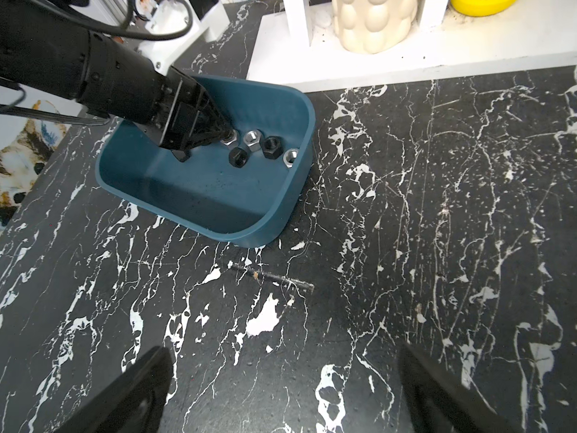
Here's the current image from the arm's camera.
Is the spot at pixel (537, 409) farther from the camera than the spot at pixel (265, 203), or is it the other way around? spot at pixel (265, 203)
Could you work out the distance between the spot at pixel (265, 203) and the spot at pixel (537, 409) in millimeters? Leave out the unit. 269
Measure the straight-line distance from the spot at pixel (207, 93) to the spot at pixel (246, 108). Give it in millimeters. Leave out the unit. 52
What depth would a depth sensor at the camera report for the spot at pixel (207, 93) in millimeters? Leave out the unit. 274
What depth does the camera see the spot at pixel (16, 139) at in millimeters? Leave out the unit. 440
